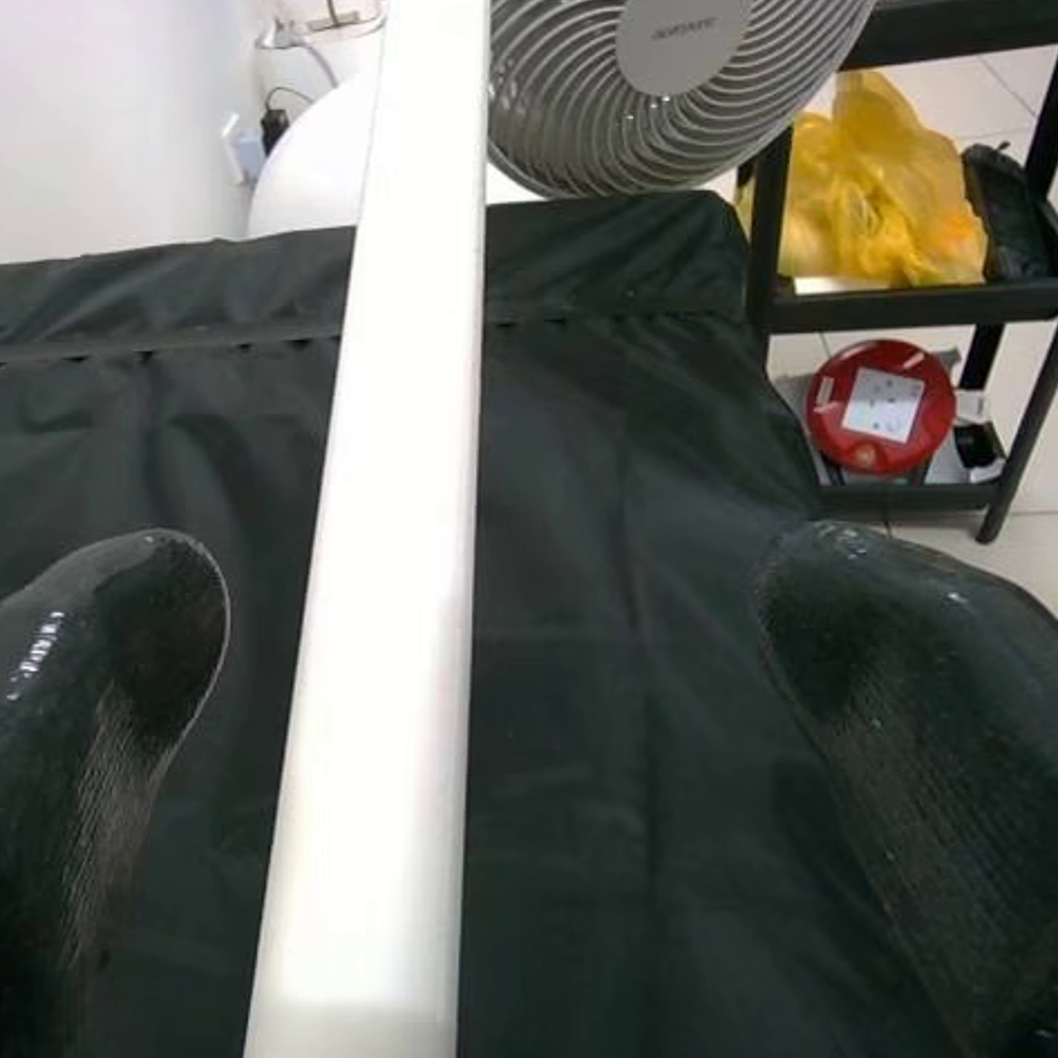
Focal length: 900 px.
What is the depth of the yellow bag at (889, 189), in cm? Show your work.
Actual size ≈ 21.4 cm
Edges: (879, 287), (900, 89)
Apparent size = √((900 - 879)² + (287 - 89)²) = 199 px
Depth = focal length · actual size / apparent size = 900 · 21.4 / 199 = 96.8 cm
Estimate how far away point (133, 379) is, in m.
0.410
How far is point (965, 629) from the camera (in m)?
0.071
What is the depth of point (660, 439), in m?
0.345
